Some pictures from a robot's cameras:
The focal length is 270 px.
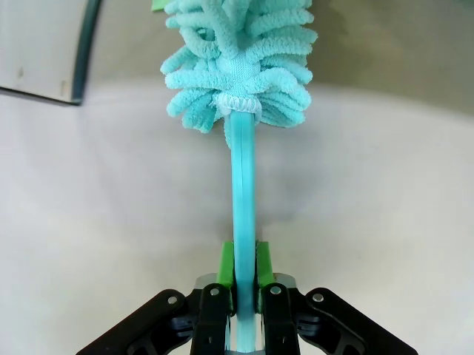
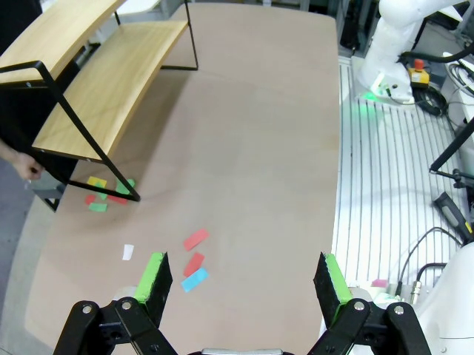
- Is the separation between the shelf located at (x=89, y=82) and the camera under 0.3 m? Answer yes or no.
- no
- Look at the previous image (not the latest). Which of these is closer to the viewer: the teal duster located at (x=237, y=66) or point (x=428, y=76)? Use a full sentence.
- Of the teal duster located at (x=237, y=66) and point (x=428, y=76), the lower depth value goes to the teal duster located at (x=237, y=66).
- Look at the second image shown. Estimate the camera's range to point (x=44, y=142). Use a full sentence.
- The camera sees point (x=44, y=142) at a depth of 0.411 m.
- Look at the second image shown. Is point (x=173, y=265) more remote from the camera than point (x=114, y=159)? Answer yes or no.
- no
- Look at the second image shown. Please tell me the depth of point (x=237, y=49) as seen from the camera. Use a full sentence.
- The distance between the lens and point (x=237, y=49) is 0.744 m.
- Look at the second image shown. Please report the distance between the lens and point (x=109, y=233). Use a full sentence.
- Point (x=109, y=233) has a depth from the camera of 0.498 m.
